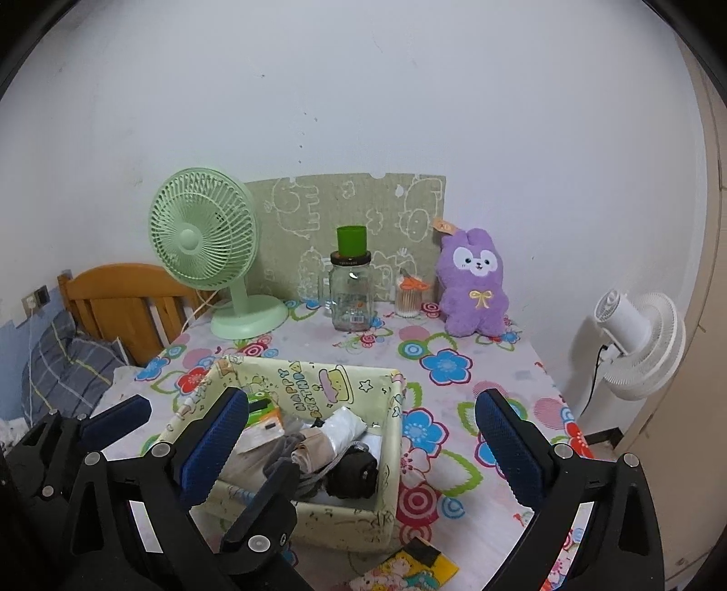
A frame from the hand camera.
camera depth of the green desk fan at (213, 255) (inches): 15
